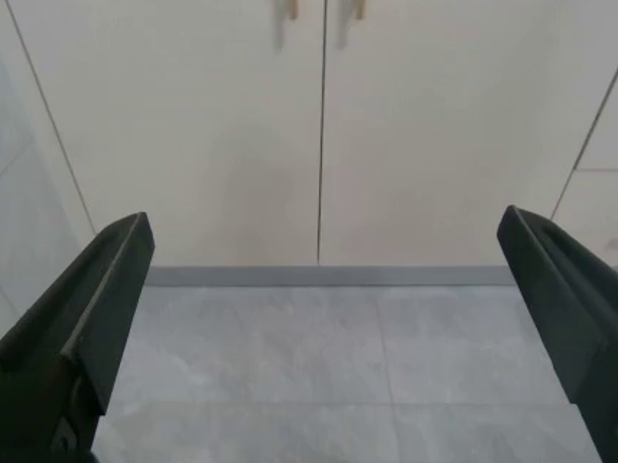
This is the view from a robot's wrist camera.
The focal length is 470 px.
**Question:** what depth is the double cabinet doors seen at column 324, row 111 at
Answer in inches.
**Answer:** Approximately 25.8 inches.

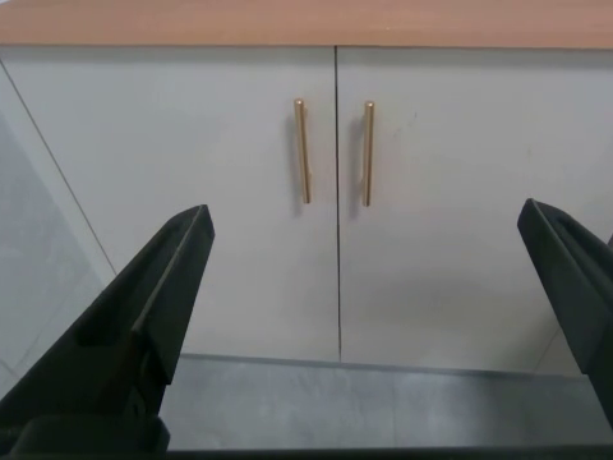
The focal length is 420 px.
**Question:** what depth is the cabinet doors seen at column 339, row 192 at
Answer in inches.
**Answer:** Approximately 21.7 inches.

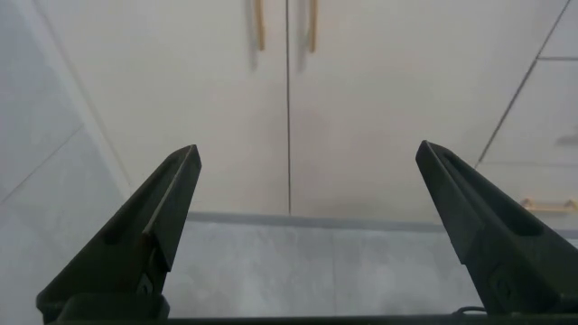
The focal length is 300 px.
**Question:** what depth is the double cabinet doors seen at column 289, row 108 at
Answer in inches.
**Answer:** Approximately 21.0 inches.

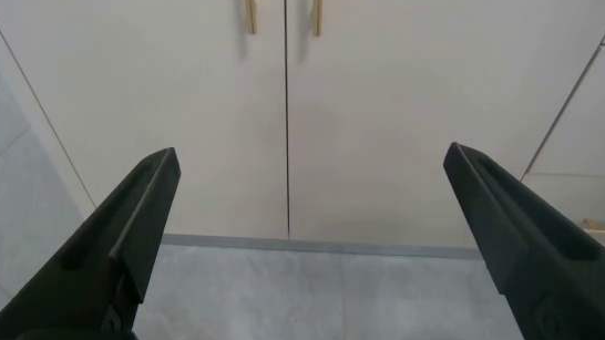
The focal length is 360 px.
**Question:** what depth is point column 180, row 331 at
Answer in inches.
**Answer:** Approximately 27.4 inches.

